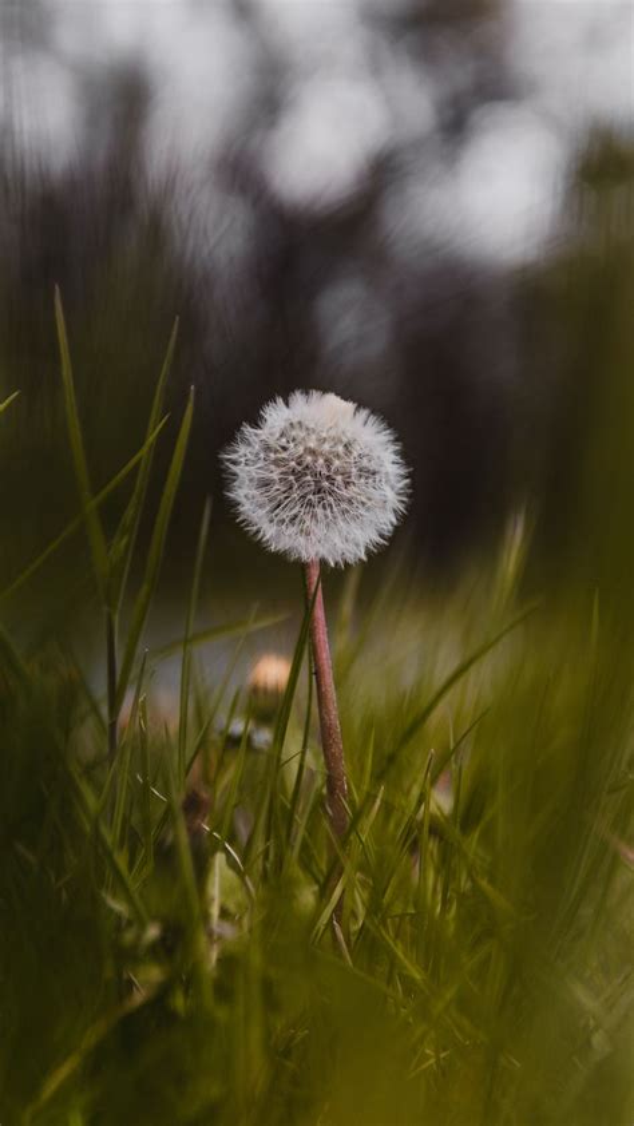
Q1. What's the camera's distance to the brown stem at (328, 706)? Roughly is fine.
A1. 42 centimeters

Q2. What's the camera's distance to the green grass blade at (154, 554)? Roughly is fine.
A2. 32 centimeters

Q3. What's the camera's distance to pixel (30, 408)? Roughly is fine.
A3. 28 centimeters

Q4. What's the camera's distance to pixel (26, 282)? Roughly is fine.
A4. 27 centimeters

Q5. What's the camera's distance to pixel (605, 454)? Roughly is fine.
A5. 22 centimeters

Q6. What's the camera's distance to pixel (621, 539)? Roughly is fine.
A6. 22 centimeters

